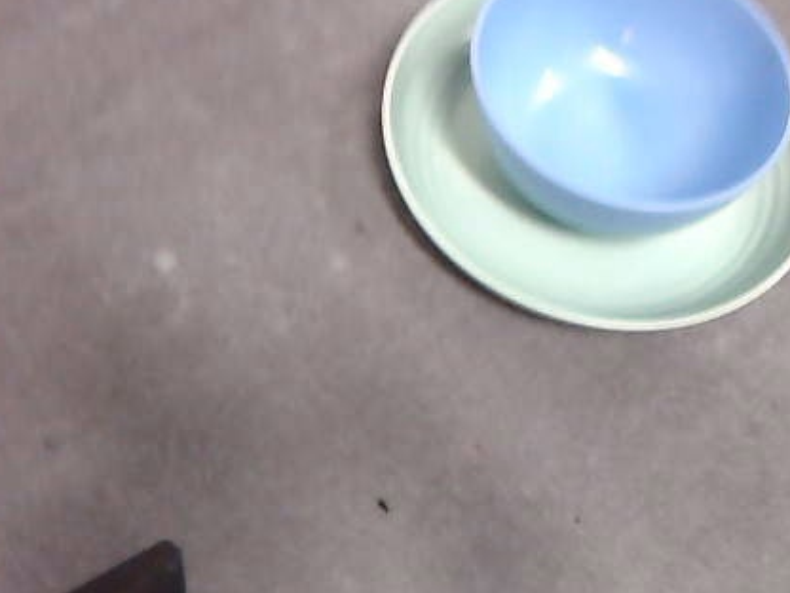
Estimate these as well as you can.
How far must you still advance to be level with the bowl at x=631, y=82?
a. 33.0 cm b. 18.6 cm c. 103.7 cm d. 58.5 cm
a.
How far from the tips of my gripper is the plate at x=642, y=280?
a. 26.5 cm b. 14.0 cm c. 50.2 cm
a.
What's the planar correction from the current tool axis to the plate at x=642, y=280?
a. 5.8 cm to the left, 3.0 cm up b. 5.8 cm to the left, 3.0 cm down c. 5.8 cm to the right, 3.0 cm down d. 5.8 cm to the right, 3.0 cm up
c.
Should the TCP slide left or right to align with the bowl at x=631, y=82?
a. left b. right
b.
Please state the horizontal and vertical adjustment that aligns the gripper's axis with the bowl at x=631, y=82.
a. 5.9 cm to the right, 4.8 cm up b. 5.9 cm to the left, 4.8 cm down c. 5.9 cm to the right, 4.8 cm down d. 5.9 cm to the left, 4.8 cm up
a.
